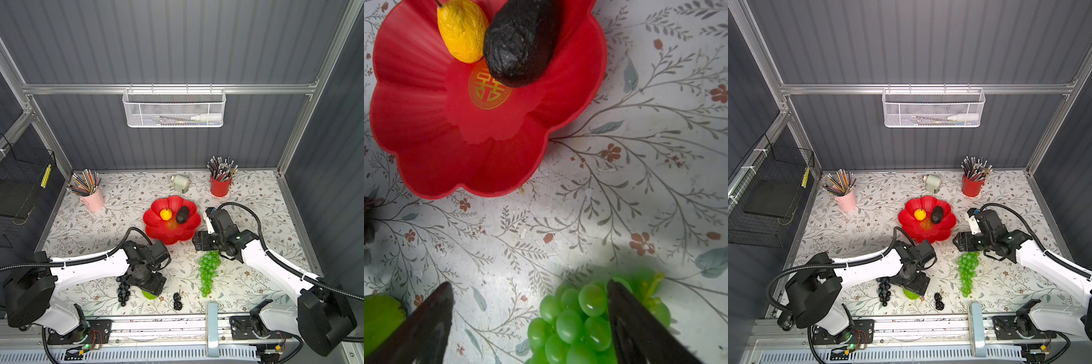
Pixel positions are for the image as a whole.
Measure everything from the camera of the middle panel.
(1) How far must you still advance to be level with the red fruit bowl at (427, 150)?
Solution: 0.150 m
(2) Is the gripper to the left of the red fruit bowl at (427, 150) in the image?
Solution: No
